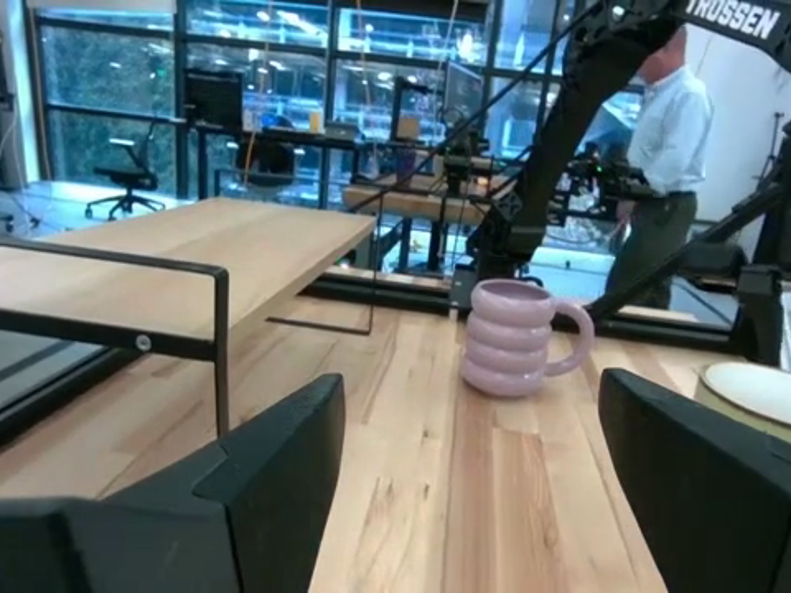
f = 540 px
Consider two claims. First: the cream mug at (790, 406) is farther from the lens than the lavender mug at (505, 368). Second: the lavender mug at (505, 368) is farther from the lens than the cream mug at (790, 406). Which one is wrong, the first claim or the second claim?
the first claim
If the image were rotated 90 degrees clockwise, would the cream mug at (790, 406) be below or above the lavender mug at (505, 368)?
below
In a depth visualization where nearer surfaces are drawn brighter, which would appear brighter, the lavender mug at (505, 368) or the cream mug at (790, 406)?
the cream mug
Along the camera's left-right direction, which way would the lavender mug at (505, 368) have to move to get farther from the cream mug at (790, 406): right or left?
left
